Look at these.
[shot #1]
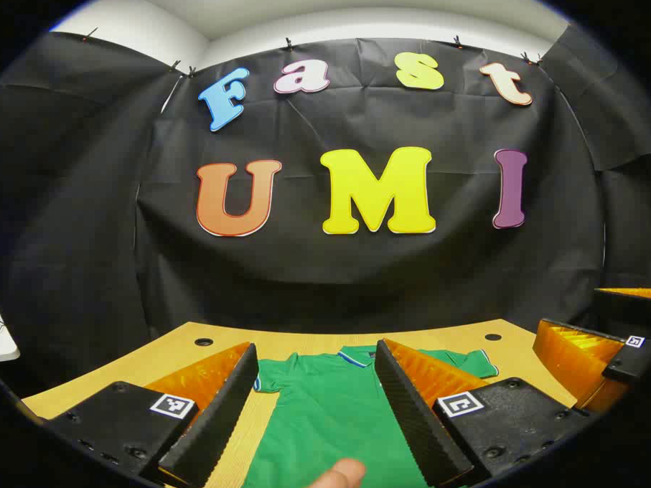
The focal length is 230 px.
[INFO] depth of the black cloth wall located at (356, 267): 70.6 cm
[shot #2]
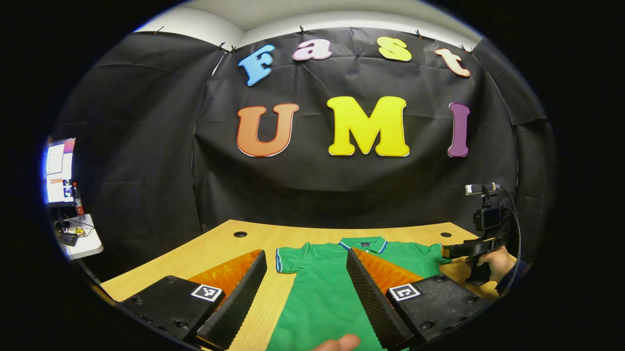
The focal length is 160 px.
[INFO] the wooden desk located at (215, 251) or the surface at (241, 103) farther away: the surface at (241, 103)
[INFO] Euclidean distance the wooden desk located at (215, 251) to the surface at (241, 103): 78.9 cm
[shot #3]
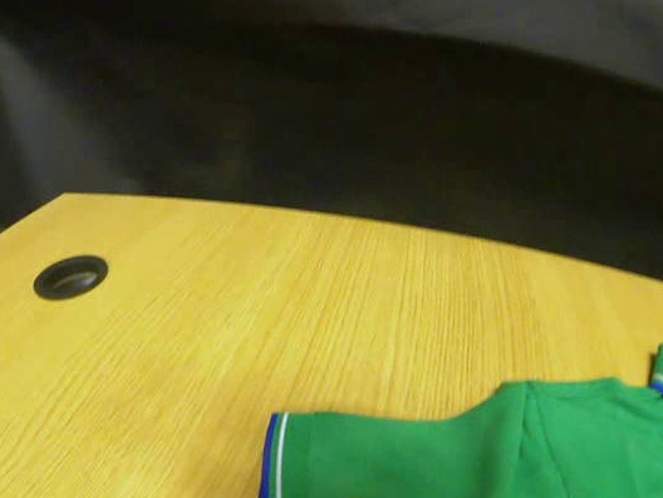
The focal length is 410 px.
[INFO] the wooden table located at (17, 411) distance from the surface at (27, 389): 1.7 cm
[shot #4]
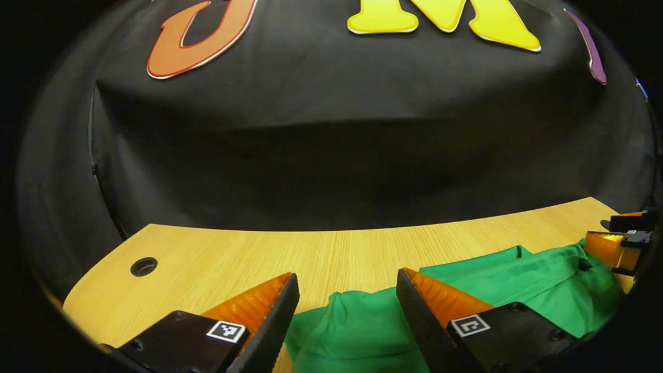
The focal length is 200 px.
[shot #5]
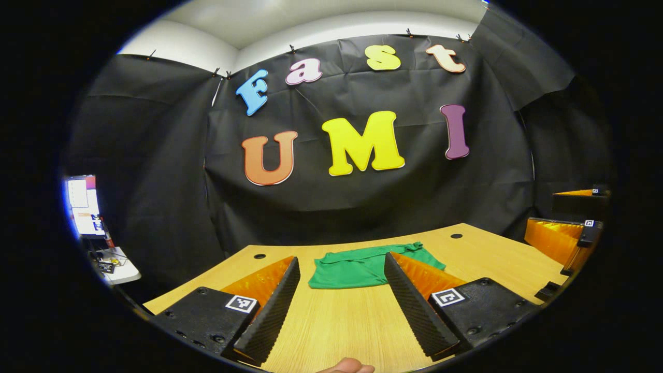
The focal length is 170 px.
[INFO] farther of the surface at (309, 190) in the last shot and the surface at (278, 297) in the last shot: the surface at (309, 190) in the last shot
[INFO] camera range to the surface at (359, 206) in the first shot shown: 69.5 cm
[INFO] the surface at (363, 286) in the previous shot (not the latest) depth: 18.4 cm
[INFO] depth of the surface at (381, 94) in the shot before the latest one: 23.3 cm
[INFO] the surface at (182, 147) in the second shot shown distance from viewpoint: 62.2 cm
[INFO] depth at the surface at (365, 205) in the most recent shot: 73.8 cm
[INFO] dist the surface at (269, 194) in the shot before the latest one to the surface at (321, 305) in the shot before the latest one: 21.2 cm
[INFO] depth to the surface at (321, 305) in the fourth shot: 16.3 cm
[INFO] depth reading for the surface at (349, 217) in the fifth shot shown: 75.4 cm
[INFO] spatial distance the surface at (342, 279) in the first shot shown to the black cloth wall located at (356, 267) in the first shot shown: 6.2 cm
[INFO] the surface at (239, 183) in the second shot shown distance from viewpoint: 73.6 cm
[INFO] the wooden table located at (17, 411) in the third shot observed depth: 13.9 cm
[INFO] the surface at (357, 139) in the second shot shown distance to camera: 62.4 cm
